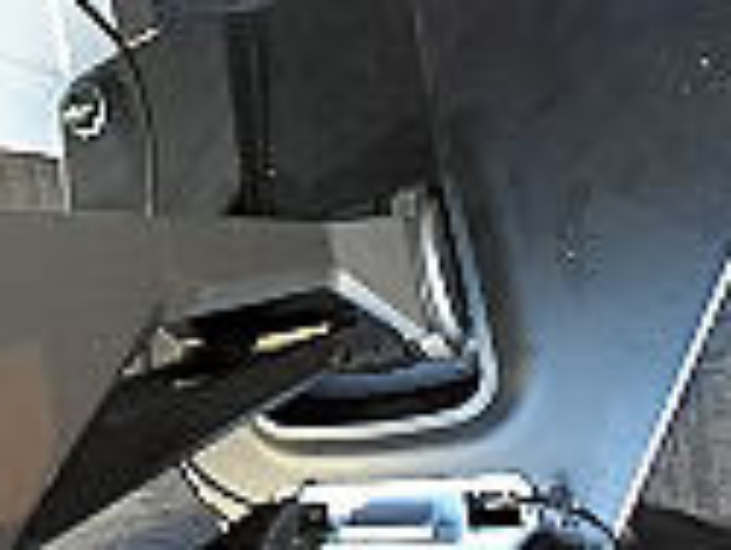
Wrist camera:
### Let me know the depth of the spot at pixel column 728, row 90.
Approximately 32.6 cm

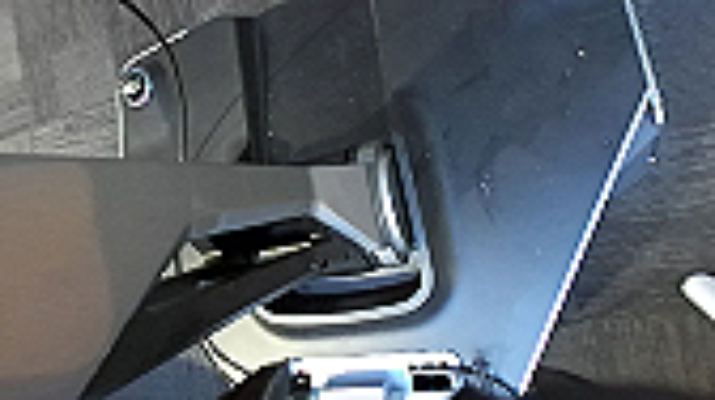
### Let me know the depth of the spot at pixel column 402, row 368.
Approximately 37.6 cm

